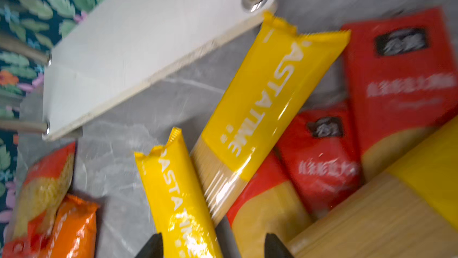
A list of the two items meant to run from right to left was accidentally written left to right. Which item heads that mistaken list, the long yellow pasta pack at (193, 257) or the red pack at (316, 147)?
the long yellow pasta pack

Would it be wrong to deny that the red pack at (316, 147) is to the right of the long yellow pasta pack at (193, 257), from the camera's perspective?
yes

